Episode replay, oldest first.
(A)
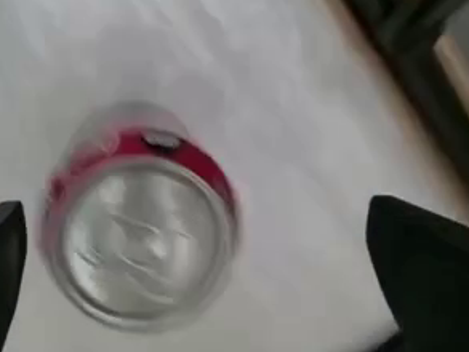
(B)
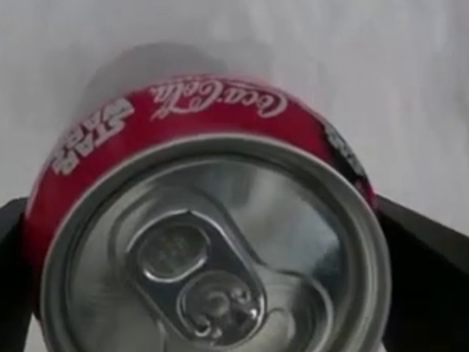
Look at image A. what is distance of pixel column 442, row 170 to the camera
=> Seen from the camera, pixel column 442, row 170 lies at a depth of 30.3 cm.
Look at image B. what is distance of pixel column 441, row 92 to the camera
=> The camera sees pixel column 441, row 92 at a depth of 21.2 cm.
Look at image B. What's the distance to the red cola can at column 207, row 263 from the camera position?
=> The red cola can at column 207, row 263 sits 8.3 cm from the camera.
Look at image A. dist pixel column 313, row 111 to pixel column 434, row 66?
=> As the crow flies, pixel column 313, row 111 to pixel column 434, row 66 is 6.1 cm.
